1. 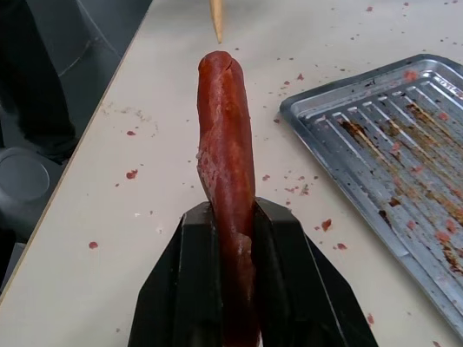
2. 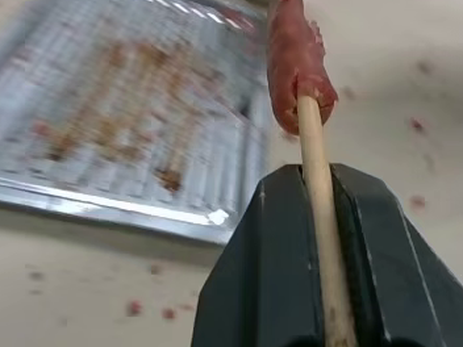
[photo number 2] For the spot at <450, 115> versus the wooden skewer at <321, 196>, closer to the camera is the wooden skewer at <321, 196>.
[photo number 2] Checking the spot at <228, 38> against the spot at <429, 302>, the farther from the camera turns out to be the spot at <228, 38>.
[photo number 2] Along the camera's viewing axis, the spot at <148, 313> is 0.178 m out.
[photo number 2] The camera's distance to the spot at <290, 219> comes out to 0.074 m.
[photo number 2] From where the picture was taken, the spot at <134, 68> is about 0.286 m away.
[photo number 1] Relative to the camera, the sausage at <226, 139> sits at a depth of 0.093 m.
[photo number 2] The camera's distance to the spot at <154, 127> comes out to 0.250 m.
